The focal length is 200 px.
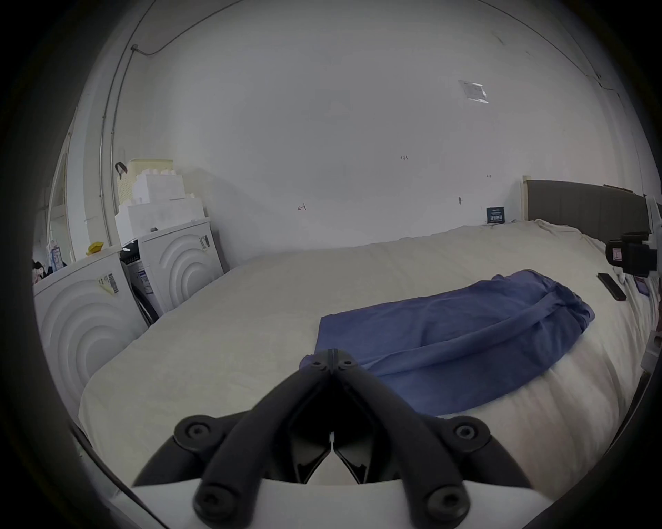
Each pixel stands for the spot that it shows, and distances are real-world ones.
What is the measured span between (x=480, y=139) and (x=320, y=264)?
131.9 cm

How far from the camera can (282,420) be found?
0.051 meters

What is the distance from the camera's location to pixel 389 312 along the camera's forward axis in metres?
0.404

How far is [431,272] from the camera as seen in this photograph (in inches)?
21.80

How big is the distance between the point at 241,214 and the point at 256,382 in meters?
1.122

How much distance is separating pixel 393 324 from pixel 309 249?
89.3 centimetres

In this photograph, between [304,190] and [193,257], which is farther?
[304,190]

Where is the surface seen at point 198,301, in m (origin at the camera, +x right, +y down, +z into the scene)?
(-0.509, 0.141, 0.634)

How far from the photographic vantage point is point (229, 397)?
0.246 metres

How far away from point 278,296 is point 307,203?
2.281 feet

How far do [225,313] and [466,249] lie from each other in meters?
0.906

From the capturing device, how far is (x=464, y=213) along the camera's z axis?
1.039 meters

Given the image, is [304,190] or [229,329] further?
[304,190]

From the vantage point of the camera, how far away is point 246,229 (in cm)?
118.8

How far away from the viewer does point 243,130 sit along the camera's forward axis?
0.969m

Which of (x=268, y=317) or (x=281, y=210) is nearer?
(x=268, y=317)

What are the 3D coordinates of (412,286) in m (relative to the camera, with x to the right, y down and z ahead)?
(0.221, 0.057, 0.501)

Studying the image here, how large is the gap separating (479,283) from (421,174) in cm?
85.5

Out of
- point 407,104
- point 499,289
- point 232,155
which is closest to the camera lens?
point 499,289

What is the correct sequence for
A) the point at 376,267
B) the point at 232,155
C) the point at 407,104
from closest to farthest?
1. the point at 376,267
2. the point at 407,104
3. the point at 232,155

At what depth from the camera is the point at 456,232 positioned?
0.939 metres

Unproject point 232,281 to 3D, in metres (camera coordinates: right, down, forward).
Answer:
(-0.444, 0.072, 0.811)

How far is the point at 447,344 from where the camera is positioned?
0.272 meters
